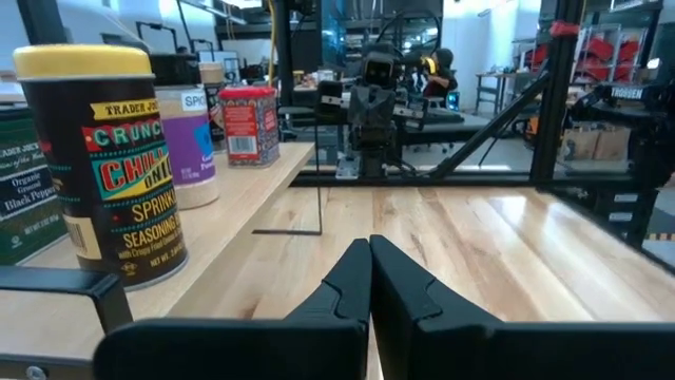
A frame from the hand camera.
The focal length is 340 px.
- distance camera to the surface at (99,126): 0.14 meters
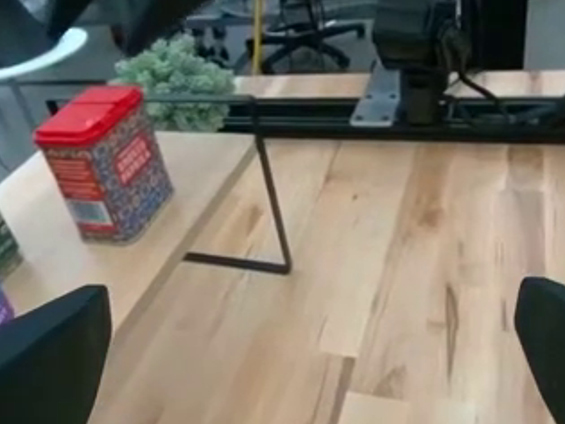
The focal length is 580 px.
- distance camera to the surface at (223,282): 0.55 meters
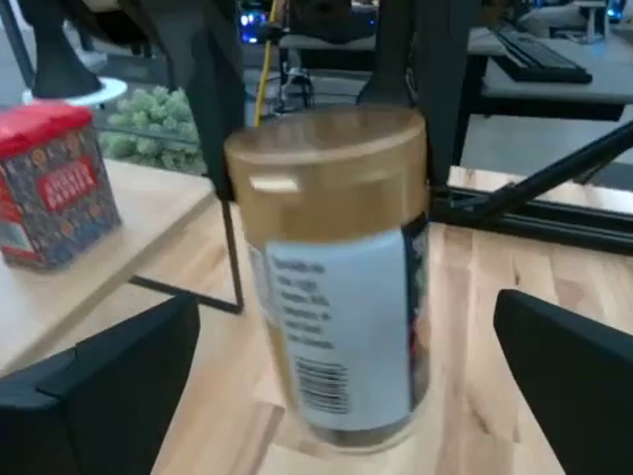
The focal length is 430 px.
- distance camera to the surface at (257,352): 0.39 meters
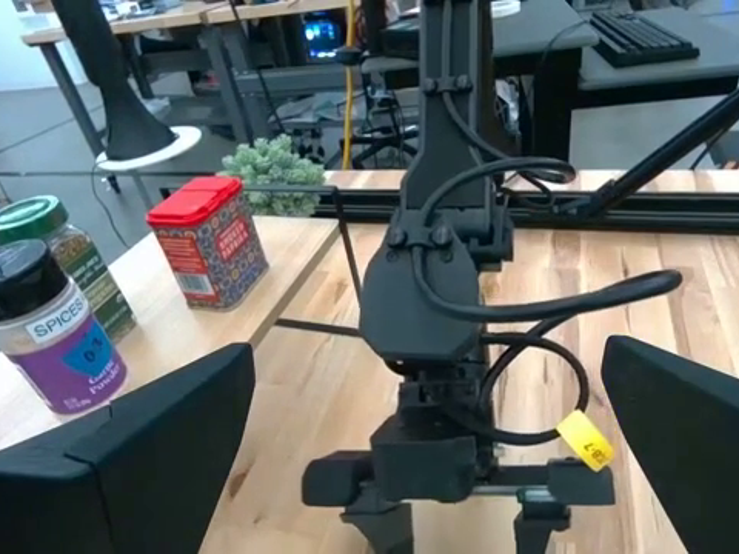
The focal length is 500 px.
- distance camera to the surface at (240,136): 2.71 meters
